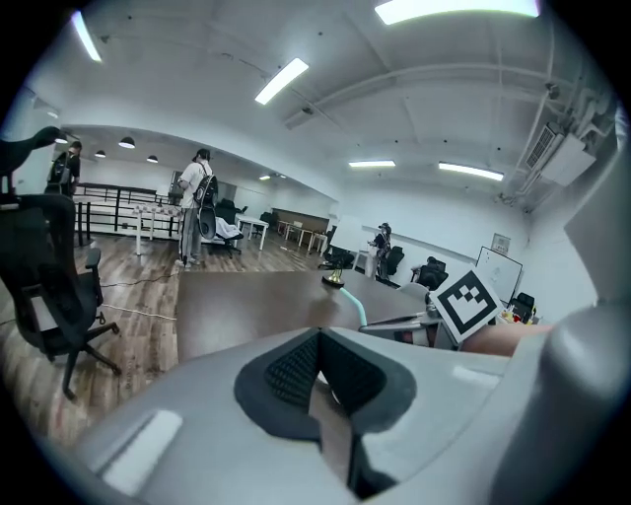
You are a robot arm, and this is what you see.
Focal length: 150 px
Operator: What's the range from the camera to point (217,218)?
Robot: It's about 221.2 centimetres away.
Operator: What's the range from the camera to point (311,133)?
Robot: It's about 316.5 centimetres away.
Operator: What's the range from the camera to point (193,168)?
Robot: It's about 137.2 centimetres away.
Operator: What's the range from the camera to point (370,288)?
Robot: It's about 87.5 centimetres away.
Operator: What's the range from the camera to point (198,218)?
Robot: It's about 153.4 centimetres away.
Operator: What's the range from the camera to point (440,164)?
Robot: It's about 193.1 centimetres away.
